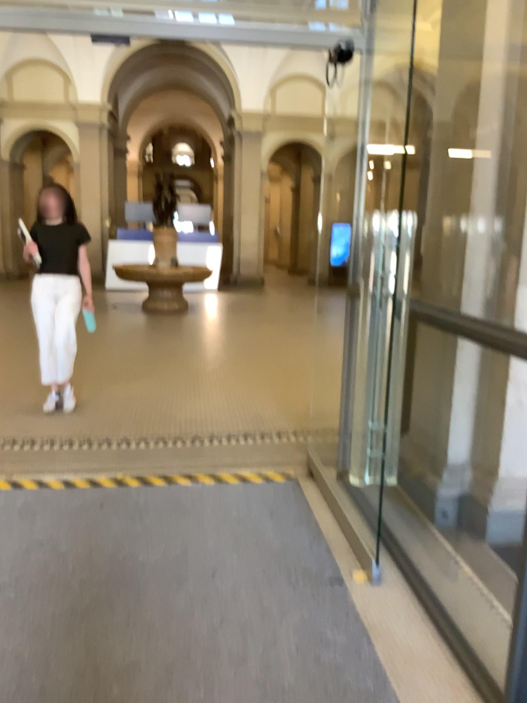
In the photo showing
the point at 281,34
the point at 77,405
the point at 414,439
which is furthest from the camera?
the point at 77,405

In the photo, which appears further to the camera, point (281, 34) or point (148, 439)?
point (148, 439)

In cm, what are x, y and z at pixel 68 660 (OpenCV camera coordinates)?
(-66, 104, 207)

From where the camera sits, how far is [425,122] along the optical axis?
3090 mm

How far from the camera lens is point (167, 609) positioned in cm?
237

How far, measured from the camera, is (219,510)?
127 inches

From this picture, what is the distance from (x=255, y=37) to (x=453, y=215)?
1.39m

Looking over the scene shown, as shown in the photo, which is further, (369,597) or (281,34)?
(281,34)

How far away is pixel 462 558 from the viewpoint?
2841mm

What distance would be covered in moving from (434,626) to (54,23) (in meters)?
3.27

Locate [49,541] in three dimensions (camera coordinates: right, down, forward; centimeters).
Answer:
(-101, 89, 288)

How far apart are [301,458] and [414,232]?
1700mm

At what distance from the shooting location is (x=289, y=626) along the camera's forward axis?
229 centimetres

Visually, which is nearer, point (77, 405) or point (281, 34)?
point (281, 34)

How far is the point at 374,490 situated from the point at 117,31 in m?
2.68

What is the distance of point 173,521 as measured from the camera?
310cm

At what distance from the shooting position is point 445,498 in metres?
3.14

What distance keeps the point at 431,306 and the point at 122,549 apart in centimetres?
175

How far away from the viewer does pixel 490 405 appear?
3.04m

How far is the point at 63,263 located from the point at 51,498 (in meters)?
2.03

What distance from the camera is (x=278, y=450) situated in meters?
4.17

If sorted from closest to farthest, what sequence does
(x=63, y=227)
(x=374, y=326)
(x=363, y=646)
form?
1. (x=363, y=646)
2. (x=374, y=326)
3. (x=63, y=227)

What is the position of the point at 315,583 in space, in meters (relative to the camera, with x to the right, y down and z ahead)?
(0.22, 0.98, 2.57)
